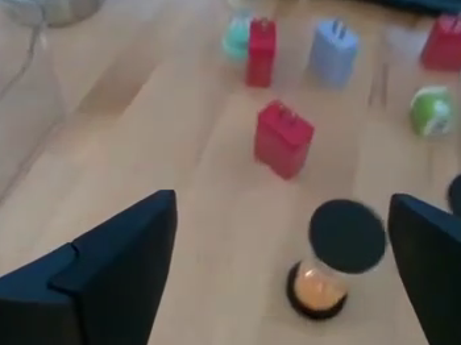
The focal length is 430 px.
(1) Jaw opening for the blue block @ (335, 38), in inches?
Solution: 1.9 in
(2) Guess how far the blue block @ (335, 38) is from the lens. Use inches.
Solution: 17.2 in
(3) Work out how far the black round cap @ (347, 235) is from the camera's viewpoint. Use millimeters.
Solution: 250 mm
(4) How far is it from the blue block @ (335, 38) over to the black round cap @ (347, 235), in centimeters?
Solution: 24.7 cm
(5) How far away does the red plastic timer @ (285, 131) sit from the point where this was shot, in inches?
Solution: 14.0 in
